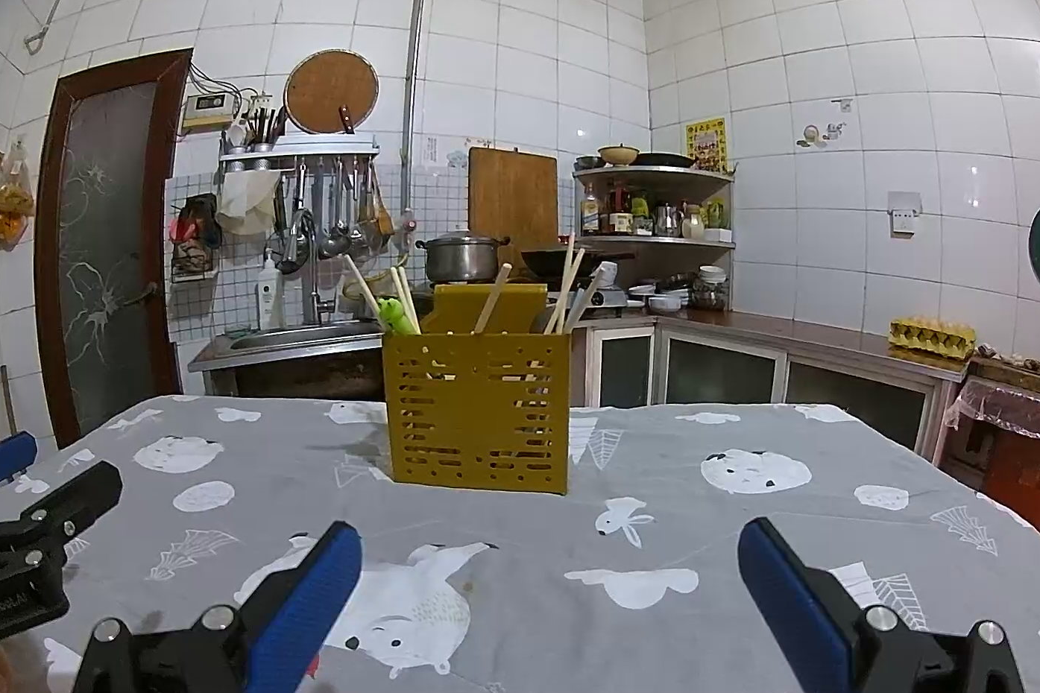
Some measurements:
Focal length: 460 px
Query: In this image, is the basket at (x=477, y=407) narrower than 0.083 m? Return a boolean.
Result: false
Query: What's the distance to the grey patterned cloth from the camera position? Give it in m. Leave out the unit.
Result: 0.18
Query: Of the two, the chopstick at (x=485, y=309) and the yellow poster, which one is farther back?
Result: yellow poster
